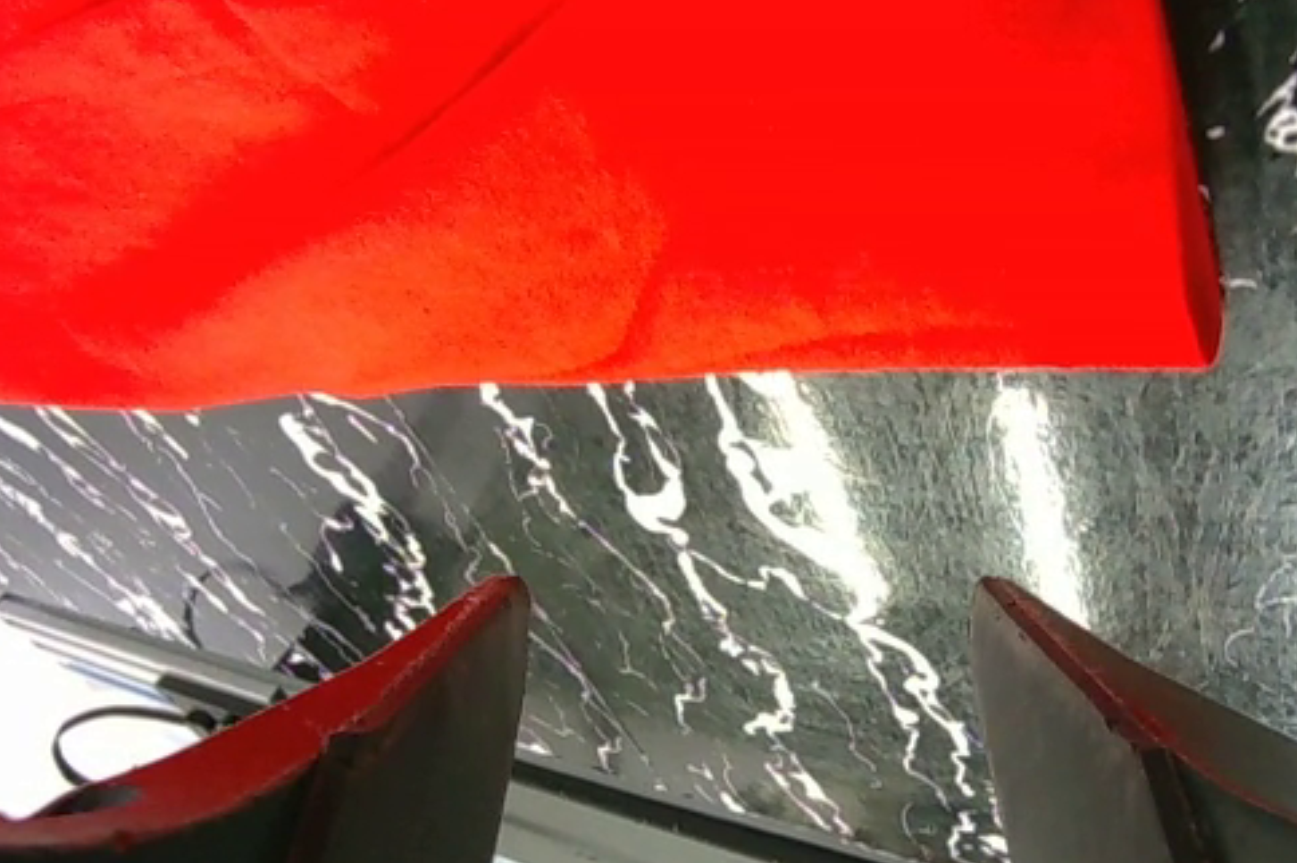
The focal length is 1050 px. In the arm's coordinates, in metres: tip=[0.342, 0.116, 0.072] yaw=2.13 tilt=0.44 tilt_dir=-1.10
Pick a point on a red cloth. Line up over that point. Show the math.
Red cloth: at (387, 97)
Spot straight below the gripper: (875, 369)
Gap right in the image ≈ -0.088 m
Gap up in the image ≈ 0.034 m
Image right, in the arm's axes = (cos(yaw), sin(yaw)) = (cos(2.13), sin(2.13)) = (-0.531, 0.848)
Image up, in the arm's axes = (-sin(yaw), cos(yaw)) = (-0.848, -0.531)
Move = gap right · image right + gap up · image up = -0.088 · (-0.531, 0.848) + 0.034 · (-0.848, -0.531) = (0.018, -0.093) m
Target = tip + move = (0.342, 0.116) + (0.018, -0.093) = (0.360, 0.023) m
Length of the move = √(0.018² + (-0.093)²) = 0.095 m
Lined up already (within 0.02 m)? 0.095 ≥ 0.02, so no
